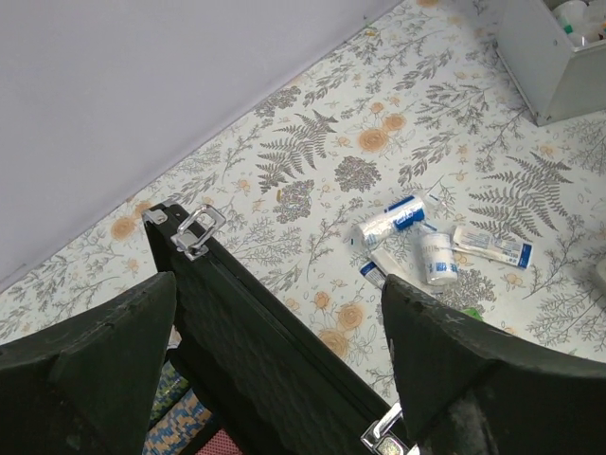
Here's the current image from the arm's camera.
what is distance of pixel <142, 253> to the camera About 57.0 centimeters.
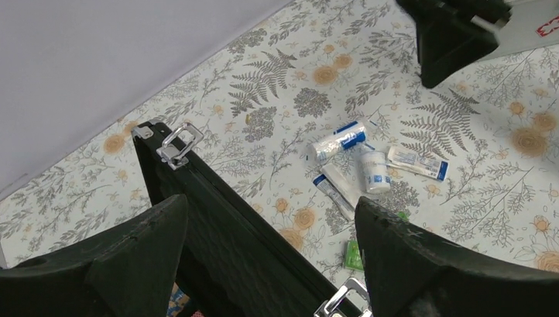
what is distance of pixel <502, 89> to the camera About 51.0 centimeters.
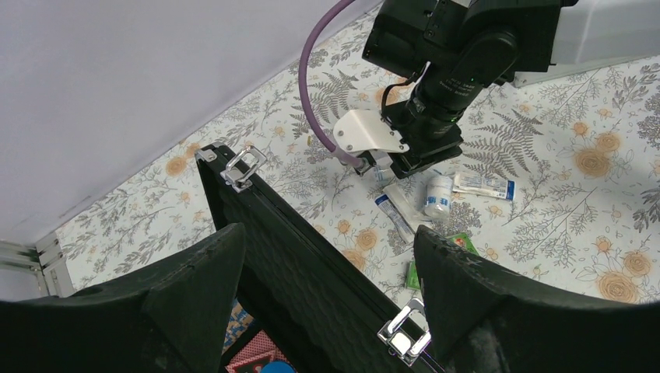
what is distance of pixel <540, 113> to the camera About 50.6 centimeters.
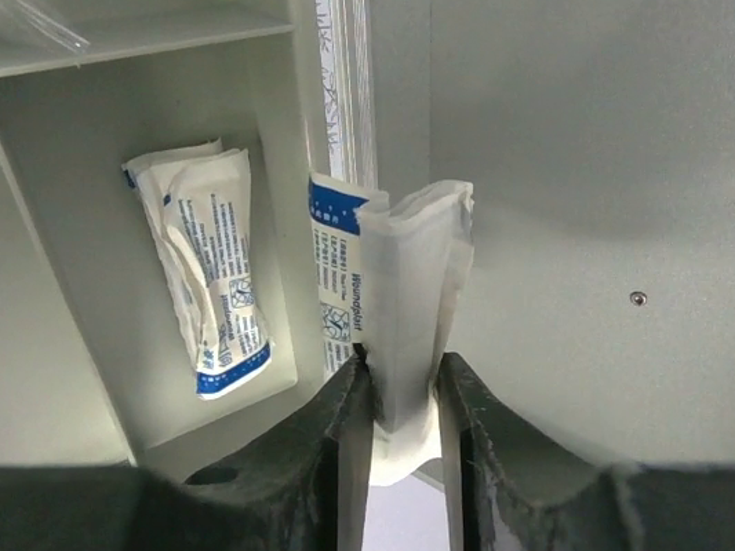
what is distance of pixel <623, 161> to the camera About 15.4 centimeters.
